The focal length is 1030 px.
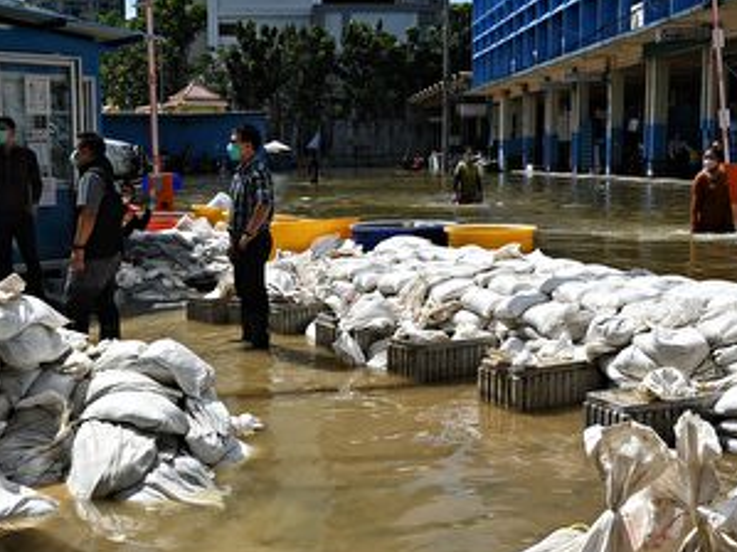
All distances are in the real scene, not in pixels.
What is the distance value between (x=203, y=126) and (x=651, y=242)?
2633 cm

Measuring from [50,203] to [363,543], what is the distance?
7.32 metres

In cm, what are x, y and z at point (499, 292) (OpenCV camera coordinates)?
(81, 10, 654)

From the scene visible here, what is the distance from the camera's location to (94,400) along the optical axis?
14.4 feet

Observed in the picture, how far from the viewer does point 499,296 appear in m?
6.44

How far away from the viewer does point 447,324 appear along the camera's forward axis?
21.9ft

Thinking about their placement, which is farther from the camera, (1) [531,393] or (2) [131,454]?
(1) [531,393]

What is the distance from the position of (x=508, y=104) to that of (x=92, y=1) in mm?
28231

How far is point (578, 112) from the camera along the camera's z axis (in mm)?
39614

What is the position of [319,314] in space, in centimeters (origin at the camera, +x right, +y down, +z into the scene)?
(-36, 28, 753)

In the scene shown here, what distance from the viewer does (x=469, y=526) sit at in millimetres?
3771

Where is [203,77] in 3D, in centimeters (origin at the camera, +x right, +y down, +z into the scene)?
(-829, -995, 5139)

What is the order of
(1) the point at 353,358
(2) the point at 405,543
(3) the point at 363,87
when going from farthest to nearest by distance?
(3) the point at 363,87 > (1) the point at 353,358 > (2) the point at 405,543

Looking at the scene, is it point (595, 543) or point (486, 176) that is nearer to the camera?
point (595, 543)

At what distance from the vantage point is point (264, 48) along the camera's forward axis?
47782 mm

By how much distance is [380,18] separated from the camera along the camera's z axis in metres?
66.1

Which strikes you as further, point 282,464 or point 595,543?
point 282,464

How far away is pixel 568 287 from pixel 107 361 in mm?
2939

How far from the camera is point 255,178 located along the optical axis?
6.55 m

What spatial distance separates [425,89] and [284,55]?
7.10 m

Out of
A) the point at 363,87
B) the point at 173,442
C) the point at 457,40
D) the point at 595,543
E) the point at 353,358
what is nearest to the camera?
the point at 595,543

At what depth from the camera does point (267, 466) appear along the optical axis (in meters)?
4.50

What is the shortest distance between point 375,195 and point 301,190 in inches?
141
